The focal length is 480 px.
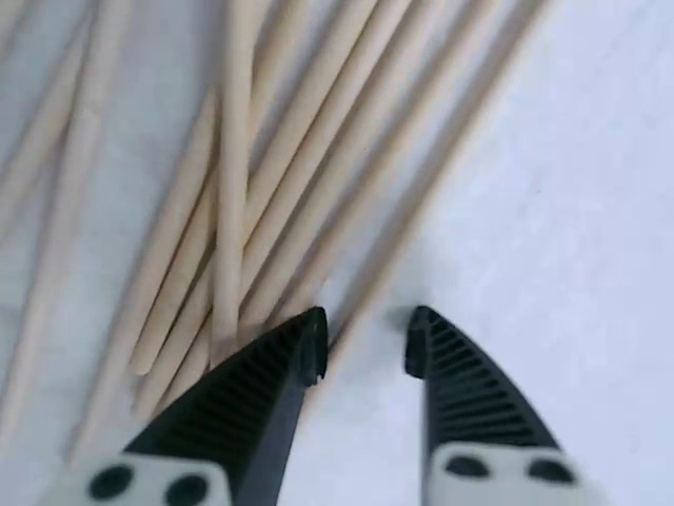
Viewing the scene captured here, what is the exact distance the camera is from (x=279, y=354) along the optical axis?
0.11m

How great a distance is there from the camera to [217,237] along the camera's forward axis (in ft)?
0.41

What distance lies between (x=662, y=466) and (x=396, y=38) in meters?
0.17

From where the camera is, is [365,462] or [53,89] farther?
[365,462]

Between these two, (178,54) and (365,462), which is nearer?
(178,54)

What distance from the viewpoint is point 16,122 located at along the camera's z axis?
0.11m

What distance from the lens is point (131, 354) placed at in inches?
5.26

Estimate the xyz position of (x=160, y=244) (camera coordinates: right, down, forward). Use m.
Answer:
(-0.044, -0.001, 0.123)

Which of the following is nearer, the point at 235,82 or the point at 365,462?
the point at 235,82

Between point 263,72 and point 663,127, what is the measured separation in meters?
0.10

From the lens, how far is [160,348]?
134 millimetres

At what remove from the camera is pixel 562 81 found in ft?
0.39

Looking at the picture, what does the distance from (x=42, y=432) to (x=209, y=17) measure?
0.13 m

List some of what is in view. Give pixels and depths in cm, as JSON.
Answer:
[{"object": "chopsticks", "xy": [263, 179], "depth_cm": 11.9}]

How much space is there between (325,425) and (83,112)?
110 millimetres

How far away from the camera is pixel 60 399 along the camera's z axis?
0.14 meters

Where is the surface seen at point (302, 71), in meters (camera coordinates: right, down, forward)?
(-0.007, -0.042, 0.114)

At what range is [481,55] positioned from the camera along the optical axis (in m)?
0.12
